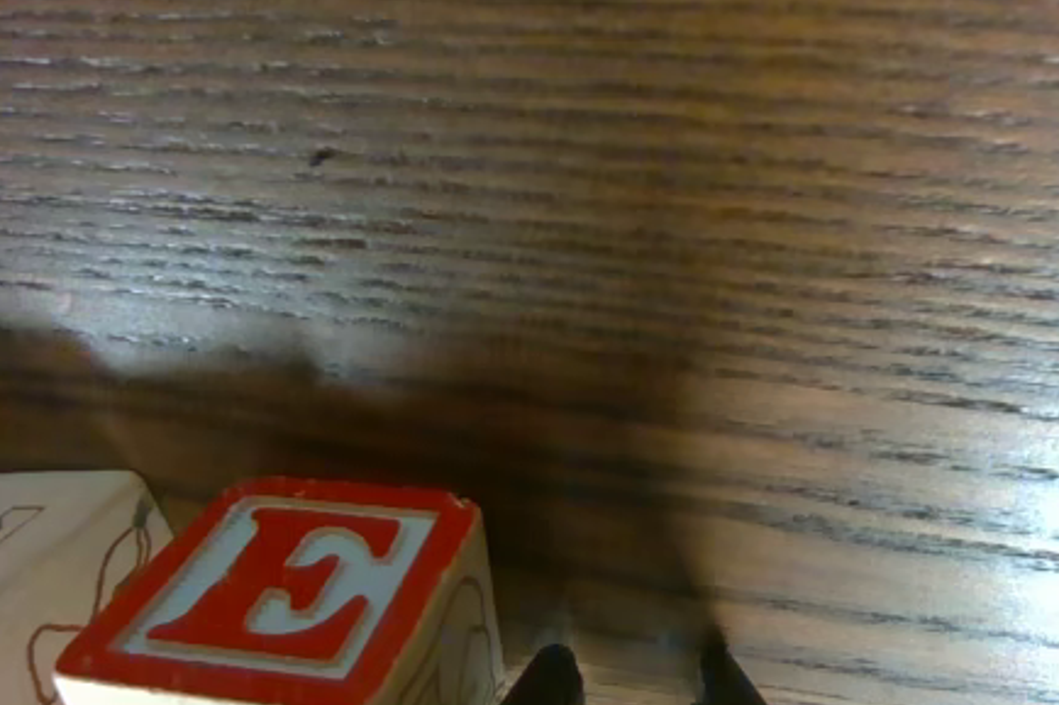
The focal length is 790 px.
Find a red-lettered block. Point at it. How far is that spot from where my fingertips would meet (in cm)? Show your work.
Where the fingertips would meet: at (628, 688), depth: about 9.5 cm
Red-lettered block: at (281, 672), depth: about 6.7 cm
Forward = object depth - fingertip depth = 6.7 - 9.5 = -2.8 cm
Right of the fingertips: about -3.0 cm
Down from the fingertips: about -1.1 cm
Total distance = sqrt(forward^2 + right^2 + down^2) = sqrt((-2.8)^2 + (-3.0)^2 + (-1.1)^2) = 4.2 cm
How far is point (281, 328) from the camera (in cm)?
8.1
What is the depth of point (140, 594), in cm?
7.4
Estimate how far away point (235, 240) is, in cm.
7.7
